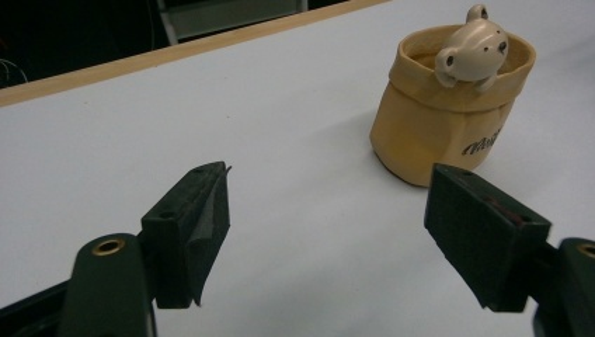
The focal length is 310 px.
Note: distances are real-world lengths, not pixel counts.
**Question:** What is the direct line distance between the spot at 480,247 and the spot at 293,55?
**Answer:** 318 mm or so.

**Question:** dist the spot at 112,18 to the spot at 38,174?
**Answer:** I'd say 1426 mm.

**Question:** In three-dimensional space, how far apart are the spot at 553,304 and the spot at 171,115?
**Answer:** 280 mm

